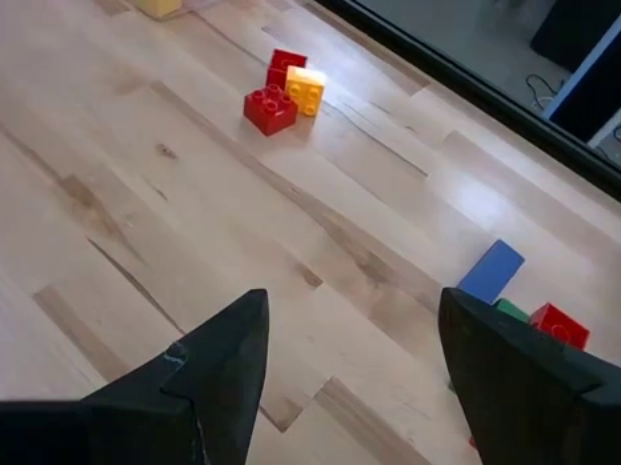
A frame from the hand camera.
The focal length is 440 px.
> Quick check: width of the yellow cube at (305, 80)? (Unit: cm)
Approx. 3 cm.
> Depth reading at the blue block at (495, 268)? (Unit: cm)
Approx. 31 cm.
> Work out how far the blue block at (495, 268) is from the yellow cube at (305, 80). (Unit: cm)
Approx. 21 cm.
